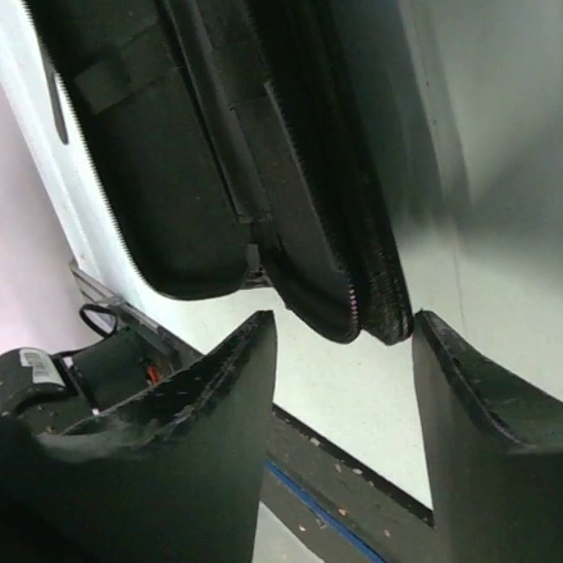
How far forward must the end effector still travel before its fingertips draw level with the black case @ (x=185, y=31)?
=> 11 cm.
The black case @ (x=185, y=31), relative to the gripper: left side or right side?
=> Left.
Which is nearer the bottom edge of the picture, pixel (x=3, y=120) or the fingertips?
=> The fingertips.
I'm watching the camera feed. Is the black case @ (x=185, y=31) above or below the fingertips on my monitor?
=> Above.
